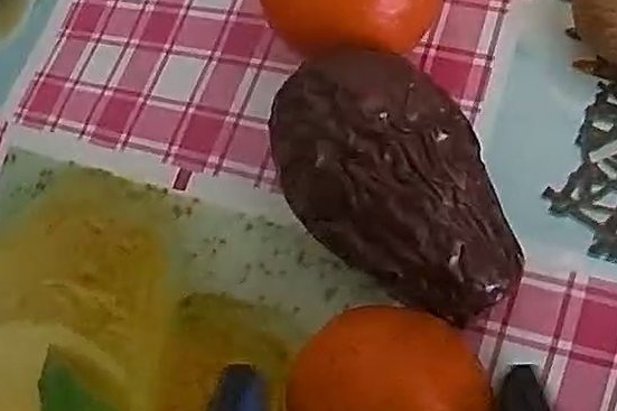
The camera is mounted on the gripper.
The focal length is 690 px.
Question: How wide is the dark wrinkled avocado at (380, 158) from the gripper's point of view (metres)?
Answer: 0.034 metres

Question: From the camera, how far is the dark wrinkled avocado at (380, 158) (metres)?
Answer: 0.117 metres

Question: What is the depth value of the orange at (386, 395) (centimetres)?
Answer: 10.4 centimetres

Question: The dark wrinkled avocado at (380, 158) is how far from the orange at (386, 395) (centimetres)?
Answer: 4.0 centimetres

